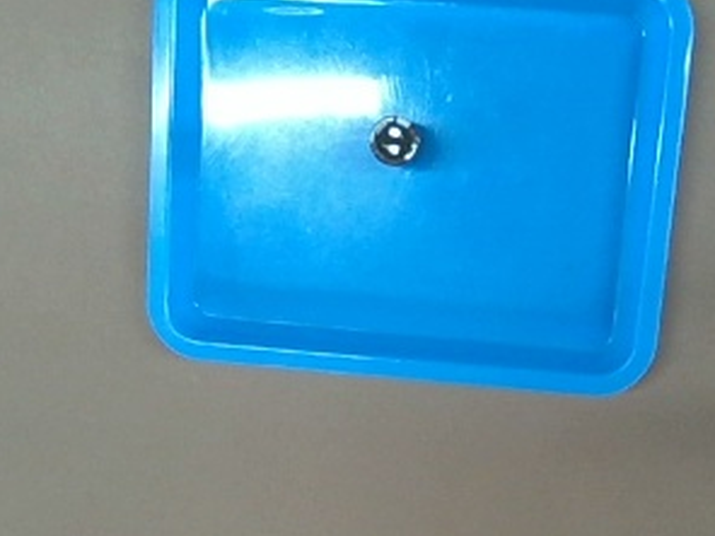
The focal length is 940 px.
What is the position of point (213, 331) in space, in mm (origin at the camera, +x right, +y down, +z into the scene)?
(-96, 44, 641)

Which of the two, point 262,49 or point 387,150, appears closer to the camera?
point 387,150

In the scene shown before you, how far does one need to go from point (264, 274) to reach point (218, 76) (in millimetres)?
134

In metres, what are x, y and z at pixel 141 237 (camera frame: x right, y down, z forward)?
(-0.147, -0.020, 0.657)

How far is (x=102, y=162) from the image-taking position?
65.5 centimetres

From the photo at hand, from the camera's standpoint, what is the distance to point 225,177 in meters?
0.644

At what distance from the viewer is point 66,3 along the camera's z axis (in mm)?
647

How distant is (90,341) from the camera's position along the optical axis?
67.0cm

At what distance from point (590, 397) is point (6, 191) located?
0.426 m

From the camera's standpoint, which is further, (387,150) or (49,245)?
(49,245)

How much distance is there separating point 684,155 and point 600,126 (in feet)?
0.191

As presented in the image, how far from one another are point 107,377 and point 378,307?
20.0cm

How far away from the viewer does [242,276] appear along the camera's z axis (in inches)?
25.56

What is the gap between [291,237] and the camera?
641 mm

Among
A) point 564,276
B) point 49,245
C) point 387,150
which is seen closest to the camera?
point 387,150

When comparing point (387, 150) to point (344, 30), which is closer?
point (387, 150)

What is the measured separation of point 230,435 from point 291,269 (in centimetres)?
12.7

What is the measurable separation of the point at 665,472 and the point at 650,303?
127 mm

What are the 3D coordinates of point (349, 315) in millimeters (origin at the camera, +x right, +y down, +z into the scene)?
(-5, 33, 641)

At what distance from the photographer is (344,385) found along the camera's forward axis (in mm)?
648

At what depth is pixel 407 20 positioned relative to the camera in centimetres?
61.6

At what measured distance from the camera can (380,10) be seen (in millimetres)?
618

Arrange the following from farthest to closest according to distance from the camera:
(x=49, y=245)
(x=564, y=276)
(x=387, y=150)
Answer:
(x=49, y=245)
(x=564, y=276)
(x=387, y=150)
